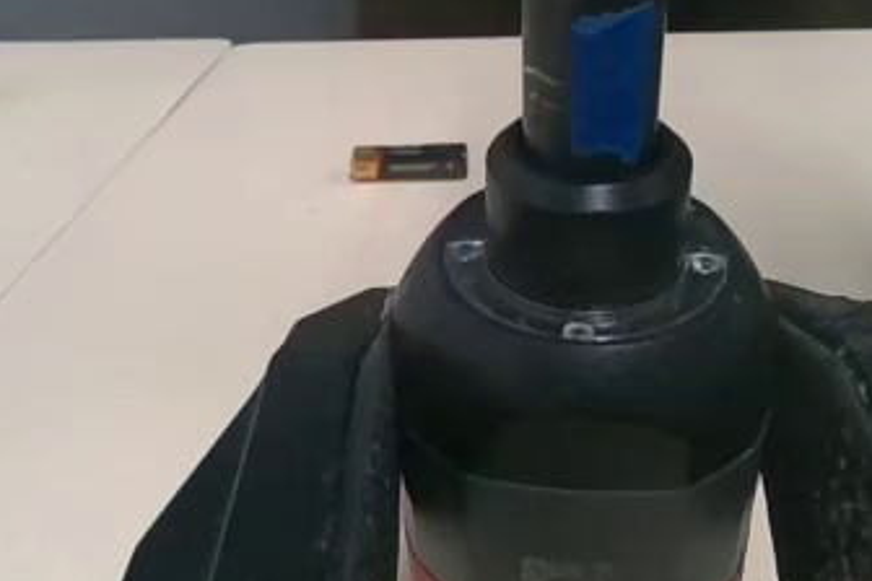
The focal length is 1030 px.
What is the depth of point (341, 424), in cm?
7.3
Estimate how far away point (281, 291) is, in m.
0.362
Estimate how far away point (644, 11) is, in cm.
7.2
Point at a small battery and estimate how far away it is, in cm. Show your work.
Location: (406, 159)
Edges: (351, 165), (467, 161)
Apparent size = √((467 − 351)² + (165 − 161)²) = 116 px
Physical size ≈ 5.0 cm
Distance from the camera = focal length × physical size / apparent size = 1030 × 5.0 / 116 = 44.4 cm
